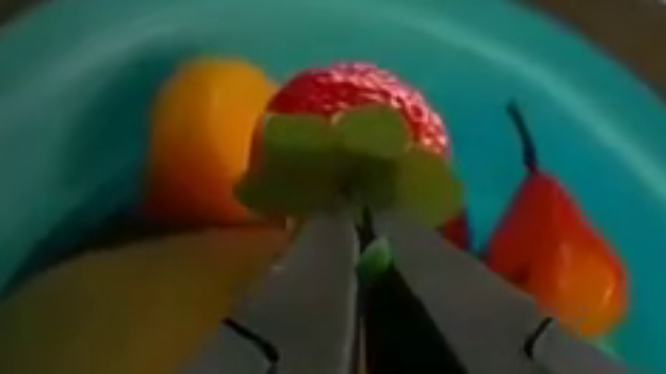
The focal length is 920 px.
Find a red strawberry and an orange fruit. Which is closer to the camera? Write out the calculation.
Red strawberry: at (335, 89), depth ≈ 12.2 cm
Orange fruit: at (216, 94), depth ≈ 16.4 cm
Comparison: 12.2 < 16.4
Closer to the camera: red strawberry
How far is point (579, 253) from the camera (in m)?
0.179
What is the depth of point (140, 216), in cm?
17.3
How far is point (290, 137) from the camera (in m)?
0.112
